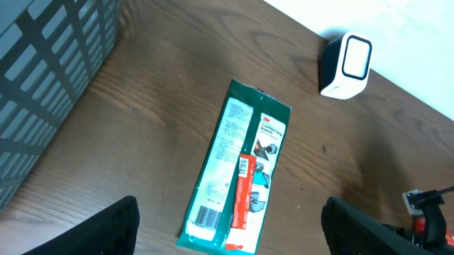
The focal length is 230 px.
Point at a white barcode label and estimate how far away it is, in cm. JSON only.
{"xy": [208, 215], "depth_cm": 36.7}
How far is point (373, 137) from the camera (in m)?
0.557
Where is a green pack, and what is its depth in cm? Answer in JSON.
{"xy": [254, 117], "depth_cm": 43.5}
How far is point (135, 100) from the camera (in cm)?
37.1
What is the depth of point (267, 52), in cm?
48.8
